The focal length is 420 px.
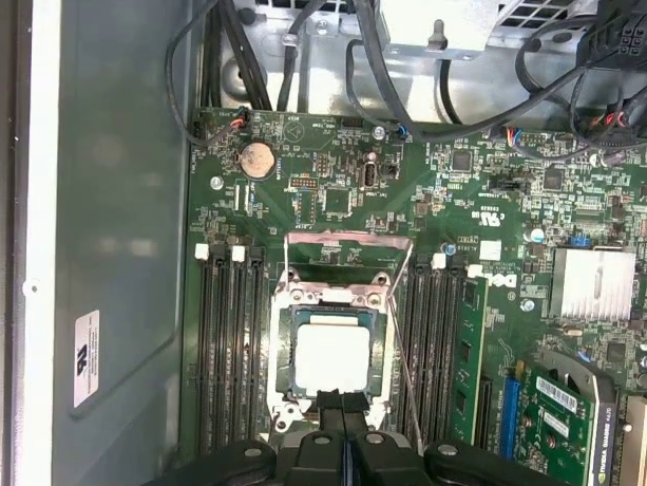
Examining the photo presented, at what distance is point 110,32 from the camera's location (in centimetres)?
14.8

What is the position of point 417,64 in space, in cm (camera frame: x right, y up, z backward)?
(6.0, 11.3, -26.7)

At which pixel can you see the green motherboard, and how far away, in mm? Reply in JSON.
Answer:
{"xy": [329, 170], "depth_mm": 255}

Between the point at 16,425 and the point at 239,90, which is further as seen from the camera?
the point at 239,90

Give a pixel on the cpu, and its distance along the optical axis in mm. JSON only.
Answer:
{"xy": [331, 355], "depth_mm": 251}

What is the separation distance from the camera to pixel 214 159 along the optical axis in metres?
0.251

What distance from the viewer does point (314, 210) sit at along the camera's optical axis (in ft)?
0.839

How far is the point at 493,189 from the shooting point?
0.259 meters

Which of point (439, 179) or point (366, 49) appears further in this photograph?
point (439, 179)

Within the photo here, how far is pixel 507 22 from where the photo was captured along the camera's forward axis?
25.7 centimetres

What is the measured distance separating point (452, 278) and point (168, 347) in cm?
17.3

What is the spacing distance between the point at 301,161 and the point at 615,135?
0.633ft

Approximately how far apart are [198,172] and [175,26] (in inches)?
3.09

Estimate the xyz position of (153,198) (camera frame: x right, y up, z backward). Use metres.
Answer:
(-0.083, 0.022, -0.203)

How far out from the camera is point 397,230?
0.259 meters

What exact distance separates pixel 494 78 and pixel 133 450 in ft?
0.979

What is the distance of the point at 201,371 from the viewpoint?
255mm

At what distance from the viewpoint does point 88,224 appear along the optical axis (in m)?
0.140

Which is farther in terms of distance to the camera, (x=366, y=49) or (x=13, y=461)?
(x=366, y=49)
